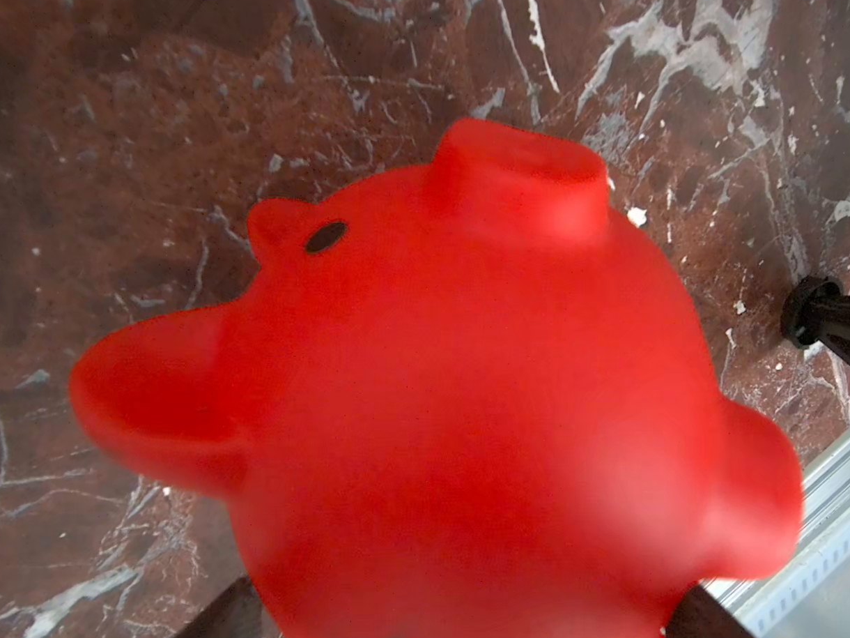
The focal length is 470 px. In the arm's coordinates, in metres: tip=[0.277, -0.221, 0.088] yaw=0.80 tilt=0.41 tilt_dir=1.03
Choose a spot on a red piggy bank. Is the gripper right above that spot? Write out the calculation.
Red piggy bank: at (456, 423)
Spot straight below the gripper: (461, 604)
Offset right in the picture ≈ -0.005 m
Offset up in the picture ≈ 0.047 m
Picture right, in the arm's axes = (cos(yaw), sin(yaw)) = (cos(0.80), sin(0.80)) = (0.697, 0.717)
Picture up, in the arm's axes = (-sin(yaw), cos(yaw)) = (-0.717, 0.697)
Move = offset right × picture right + offset up × picture up = -0.005 × (0.697, 0.717) + 0.047 × (-0.717, 0.697) = (-0.037, 0.029) m
Goal = tip + move = (0.277, -0.221) + (-0.037, 0.029) = (0.240, -0.192) m
Length of the move = √((-0.037)² + 0.029²) = 0.047 m
Lined up (within 0.02 m)? 0.047 ≥ 0.02, so no
